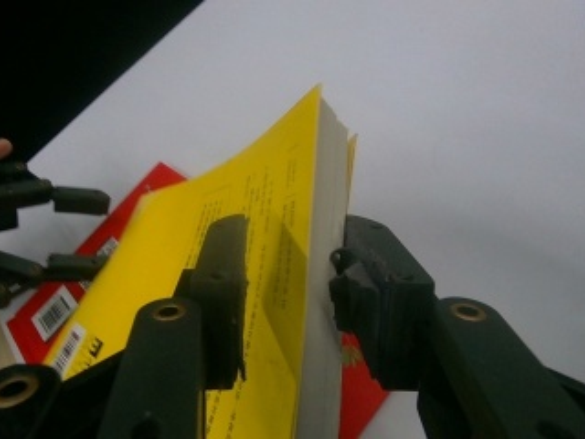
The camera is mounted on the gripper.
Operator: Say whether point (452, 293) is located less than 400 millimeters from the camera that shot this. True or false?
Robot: True
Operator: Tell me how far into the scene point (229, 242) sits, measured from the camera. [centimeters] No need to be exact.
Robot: 9 centimeters
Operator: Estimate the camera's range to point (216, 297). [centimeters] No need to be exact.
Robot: 7 centimeters
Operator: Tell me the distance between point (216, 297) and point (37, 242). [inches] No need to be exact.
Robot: 13 inches
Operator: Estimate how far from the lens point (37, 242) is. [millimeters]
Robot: 337 millimeters
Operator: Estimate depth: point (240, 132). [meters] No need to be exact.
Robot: 0.33 meters
